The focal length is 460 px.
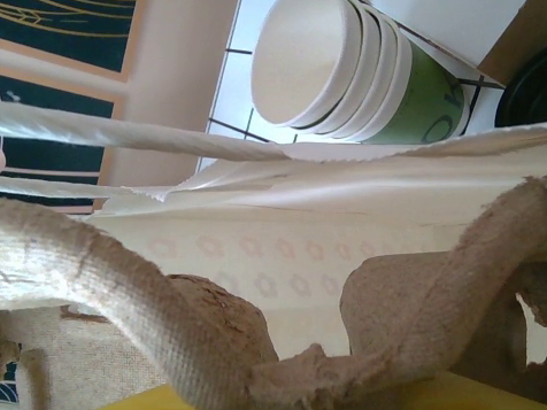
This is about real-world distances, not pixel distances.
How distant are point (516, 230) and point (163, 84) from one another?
2.247 feet

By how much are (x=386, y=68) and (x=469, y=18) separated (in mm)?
92

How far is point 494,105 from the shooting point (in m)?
0.326

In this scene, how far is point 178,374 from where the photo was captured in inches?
2.29

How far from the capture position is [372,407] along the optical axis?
6.0 centimetres

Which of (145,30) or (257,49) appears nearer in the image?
(257,49)

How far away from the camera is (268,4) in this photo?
1.889ft

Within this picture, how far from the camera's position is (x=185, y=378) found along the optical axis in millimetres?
58

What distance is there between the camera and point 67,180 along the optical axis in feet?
2.170

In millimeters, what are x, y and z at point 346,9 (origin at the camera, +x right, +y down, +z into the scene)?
(39, -105, 242)

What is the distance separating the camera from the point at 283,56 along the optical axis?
0.931 ft

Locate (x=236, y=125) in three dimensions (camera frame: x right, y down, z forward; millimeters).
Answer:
(-49, -105, 609)

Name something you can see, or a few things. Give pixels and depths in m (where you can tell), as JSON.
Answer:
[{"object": "cream cups", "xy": [329, 56], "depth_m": 0.252}, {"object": "brown carrier", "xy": [421, 309]}]

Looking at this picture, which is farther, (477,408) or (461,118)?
(461,118)

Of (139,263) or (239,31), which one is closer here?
(139,263)

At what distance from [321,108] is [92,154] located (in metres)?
0.507

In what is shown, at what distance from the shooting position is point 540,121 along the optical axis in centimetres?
28.0

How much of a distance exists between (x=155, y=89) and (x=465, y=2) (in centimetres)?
49.2
